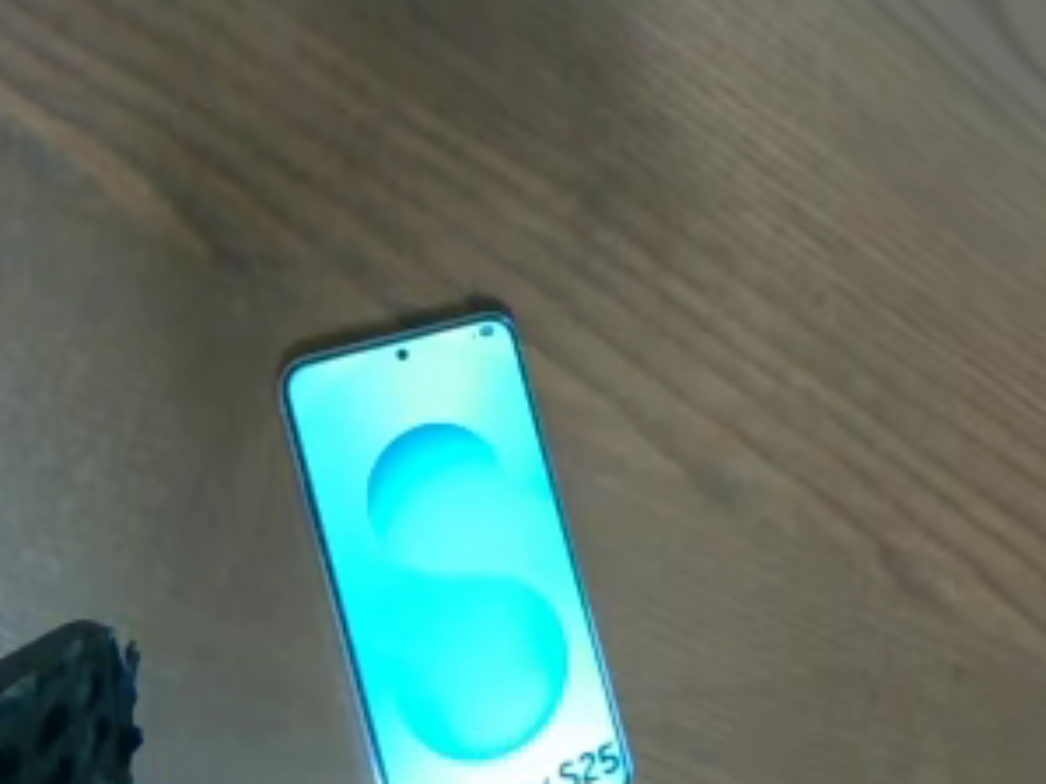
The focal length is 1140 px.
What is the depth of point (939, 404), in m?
0.416
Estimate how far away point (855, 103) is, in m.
0.420
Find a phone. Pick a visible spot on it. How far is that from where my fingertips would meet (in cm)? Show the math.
Where the fingertips would meet: at (618, 695), depth ≈ 9.5 cm
Phone: at (460, 593), depth ≈ 31.6 cm
Forward = object depth − fingertip depth = 31.6 − 9.5 = 22.1 cm
Right of the fingertips ≈ -4.6 cm
Down from the fingertips ≈ 5.0 cm
Straight-line distance = √(forward² + right² + down²) = √(22.1² + (-4.6)² + 5.0²) = 23.1 cm
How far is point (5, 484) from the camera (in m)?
0.277
